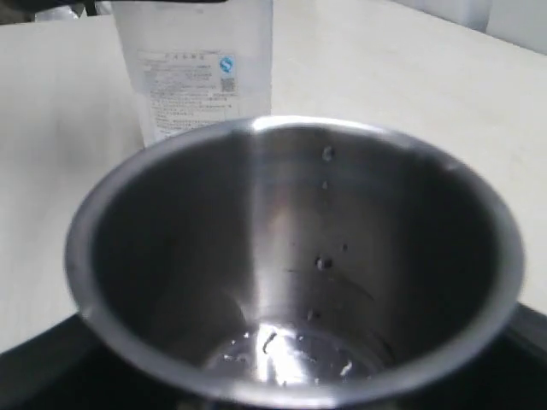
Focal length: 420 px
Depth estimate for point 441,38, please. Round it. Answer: About 17 in.
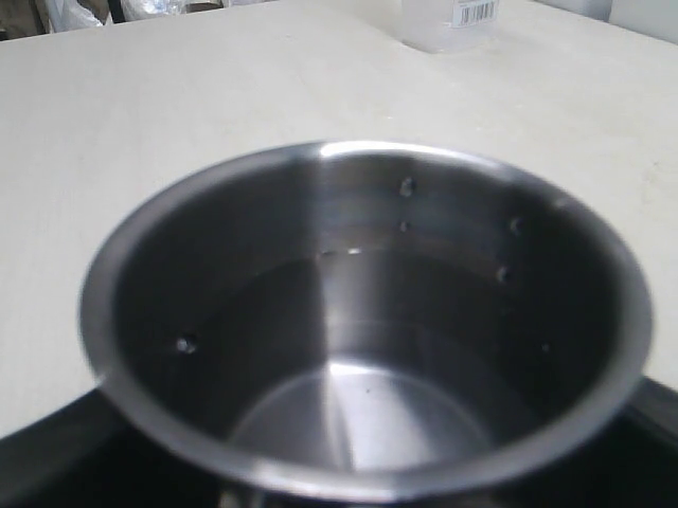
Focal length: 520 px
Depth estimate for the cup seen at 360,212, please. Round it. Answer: About 5 in.
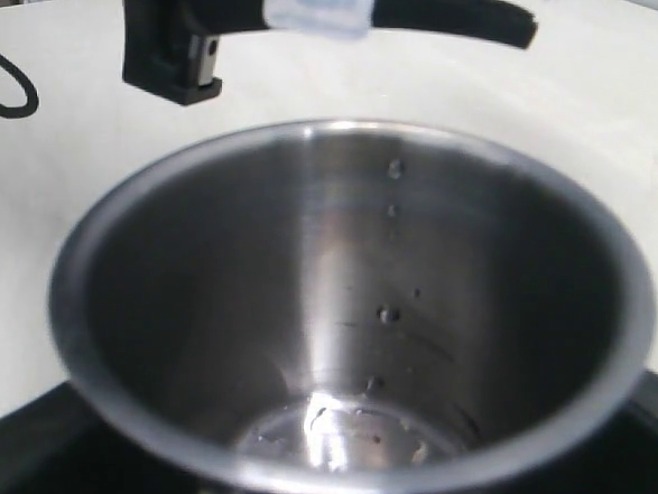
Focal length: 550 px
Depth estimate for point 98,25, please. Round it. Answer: About 16 in.
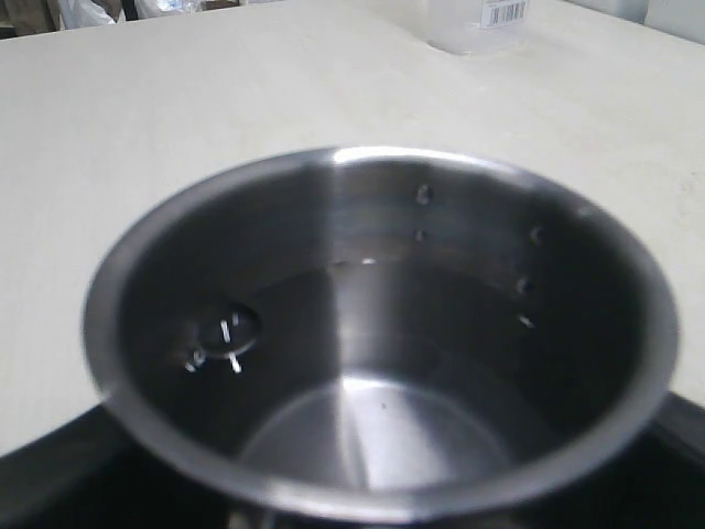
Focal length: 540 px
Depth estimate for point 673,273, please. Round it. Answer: About 8 in.
